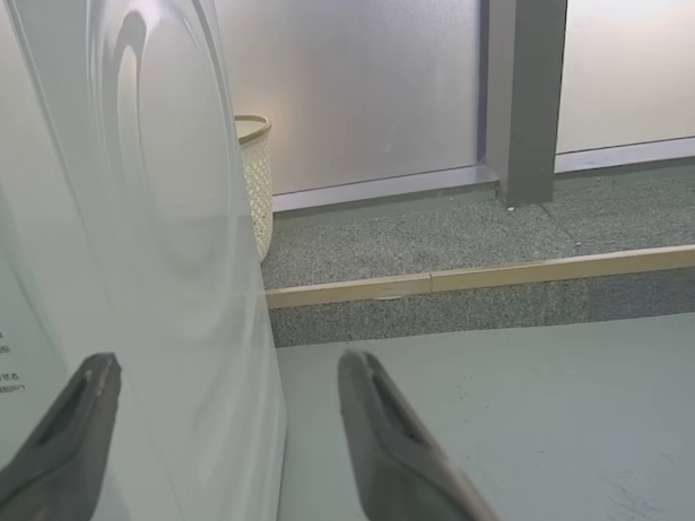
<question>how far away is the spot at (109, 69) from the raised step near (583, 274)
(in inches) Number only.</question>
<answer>34.1</answer>
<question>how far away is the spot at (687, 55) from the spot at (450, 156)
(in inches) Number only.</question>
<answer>17.7</answer>
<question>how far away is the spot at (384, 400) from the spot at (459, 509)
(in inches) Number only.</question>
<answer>0.9</answer>
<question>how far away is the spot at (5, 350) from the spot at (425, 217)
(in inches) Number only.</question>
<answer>40.0</answer>
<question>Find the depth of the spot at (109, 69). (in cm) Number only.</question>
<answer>28.3</answer>
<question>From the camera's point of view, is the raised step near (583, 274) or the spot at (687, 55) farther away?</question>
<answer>spot at (687, 55)</answer>
